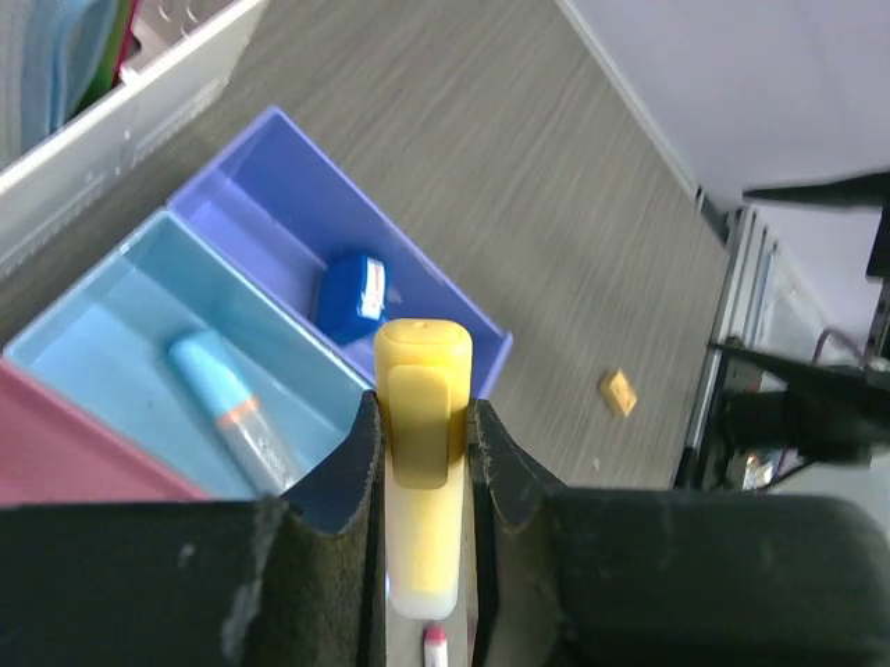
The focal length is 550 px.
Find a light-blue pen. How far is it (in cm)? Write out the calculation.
Position in the image: (230, 412)
Edge pixels: (215, 424), (257, 399)
Size in the image = sqrt((257 - 215)**2 + (424 - 399)**2) = 49 px
Physical size ~ 2.2 cm
Distance = focal length * physical size / size in the image = 550 * 2.2 / 49 = 24.7 cm
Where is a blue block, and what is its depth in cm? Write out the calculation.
Position in the image: (351, 295)
Edge pixels: (347, 344), (358, 253)
Size in the image = sqrt((358 - 347)**2 + (344 - 253)**2) = 92 px
Physical size ~ 4.8 cm
Distance = focal length * physical size / size in the image = 550 * 4.8 / 92 = 28.7 cm
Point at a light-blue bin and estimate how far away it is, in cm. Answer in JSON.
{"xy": [111, 327], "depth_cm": 25.1}
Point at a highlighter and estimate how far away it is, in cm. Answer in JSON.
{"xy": [422, 417], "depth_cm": 13.3}
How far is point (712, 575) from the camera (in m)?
0.032
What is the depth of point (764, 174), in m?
0.675
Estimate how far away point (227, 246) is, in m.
0.290
